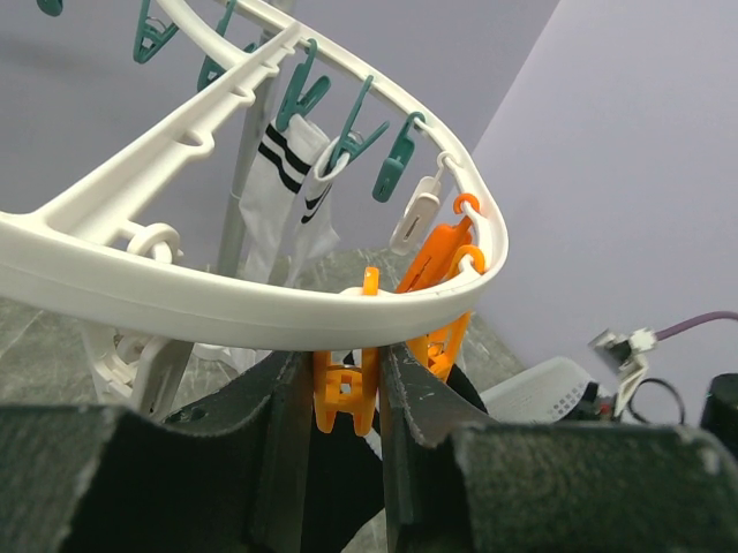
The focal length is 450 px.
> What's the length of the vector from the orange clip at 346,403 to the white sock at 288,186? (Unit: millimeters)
279 millimeters
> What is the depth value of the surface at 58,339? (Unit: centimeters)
54.2 centimeters
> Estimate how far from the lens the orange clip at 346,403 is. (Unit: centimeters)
14.0 centimeters
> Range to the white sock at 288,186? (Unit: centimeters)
38.5 centimeters
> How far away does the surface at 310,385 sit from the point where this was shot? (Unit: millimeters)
125 millimeters
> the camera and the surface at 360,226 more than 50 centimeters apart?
yes
